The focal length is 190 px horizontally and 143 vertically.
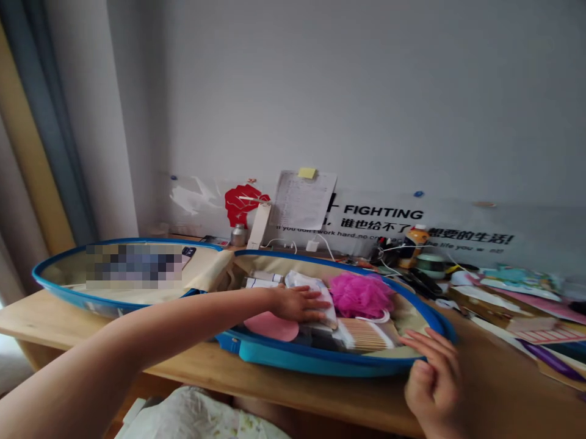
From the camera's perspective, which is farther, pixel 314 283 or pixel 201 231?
pixel 201 231

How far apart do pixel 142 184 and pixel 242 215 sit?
1.596 feet

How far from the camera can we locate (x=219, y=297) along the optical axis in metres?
0.250

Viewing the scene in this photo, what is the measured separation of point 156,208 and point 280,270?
2.181ft

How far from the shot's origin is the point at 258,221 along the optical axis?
2.629 ft

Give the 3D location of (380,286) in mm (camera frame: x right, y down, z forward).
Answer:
(171, 181, 443)

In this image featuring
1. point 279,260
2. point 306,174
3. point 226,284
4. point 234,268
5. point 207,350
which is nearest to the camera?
point 207,350

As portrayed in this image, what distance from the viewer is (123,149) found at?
526mm

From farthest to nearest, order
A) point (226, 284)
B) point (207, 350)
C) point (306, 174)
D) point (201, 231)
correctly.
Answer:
1. point (201, 231)
2. point (306, 174)
3. point (226, 284)
4. point (207, 350)

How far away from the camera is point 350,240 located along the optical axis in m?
0.903

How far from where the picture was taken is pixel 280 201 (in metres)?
0.822

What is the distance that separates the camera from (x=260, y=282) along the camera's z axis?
481 mm

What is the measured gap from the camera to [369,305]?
0.422m

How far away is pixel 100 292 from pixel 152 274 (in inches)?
8.97

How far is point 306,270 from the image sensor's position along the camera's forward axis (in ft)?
1.854

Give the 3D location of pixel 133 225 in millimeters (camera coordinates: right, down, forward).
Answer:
(-623, 30, 639)

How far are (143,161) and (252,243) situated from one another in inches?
26.15

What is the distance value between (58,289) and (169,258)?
0.290 metres

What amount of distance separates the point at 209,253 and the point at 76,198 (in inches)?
21.93

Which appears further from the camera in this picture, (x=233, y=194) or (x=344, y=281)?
(x=233, y=194)

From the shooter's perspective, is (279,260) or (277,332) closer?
(277,332)

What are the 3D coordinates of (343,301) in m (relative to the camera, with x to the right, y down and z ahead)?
(0.100, 0.226, 0.428)

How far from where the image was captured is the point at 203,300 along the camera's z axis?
0.740 ft
